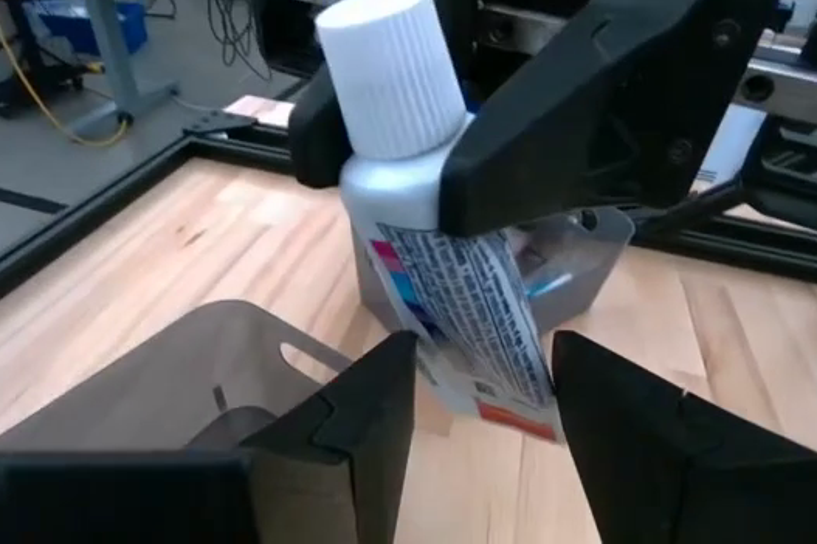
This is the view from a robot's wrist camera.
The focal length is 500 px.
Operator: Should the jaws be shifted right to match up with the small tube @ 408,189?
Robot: No
